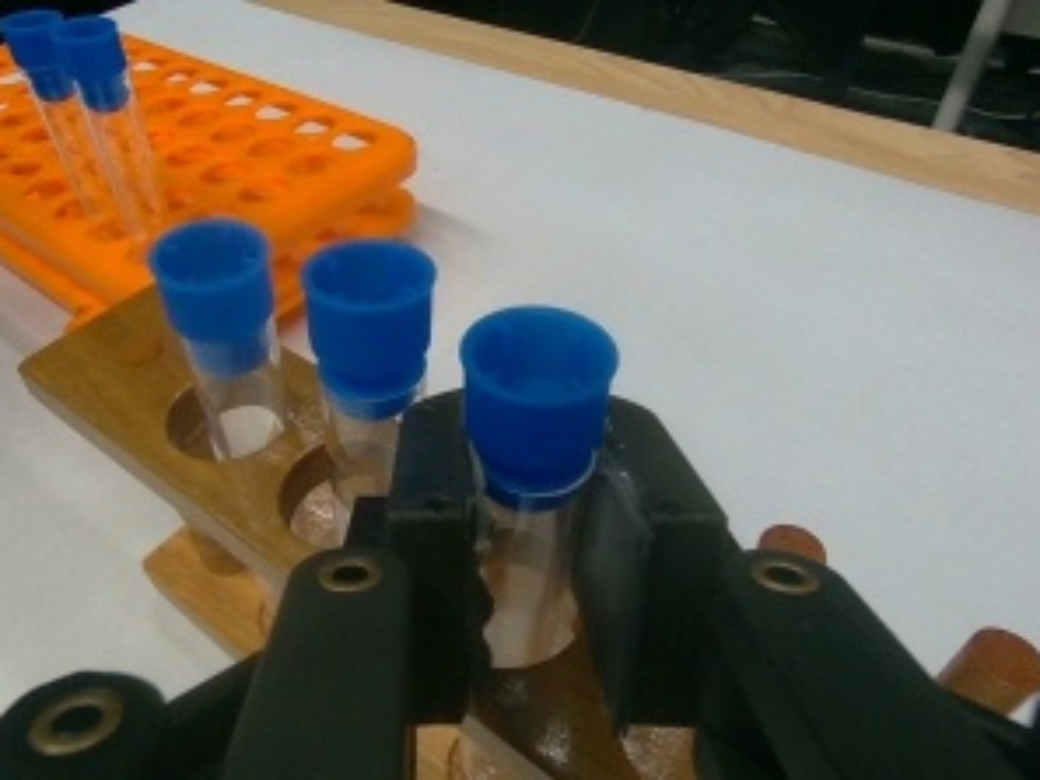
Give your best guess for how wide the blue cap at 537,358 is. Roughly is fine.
approximately 12 mm
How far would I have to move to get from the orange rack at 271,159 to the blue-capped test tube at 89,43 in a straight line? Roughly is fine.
approximately 93 mm
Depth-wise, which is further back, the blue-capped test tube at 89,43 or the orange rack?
the orange rack
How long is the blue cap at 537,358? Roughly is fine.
approximately 18 mm
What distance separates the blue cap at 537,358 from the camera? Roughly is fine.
approximately 71 mm
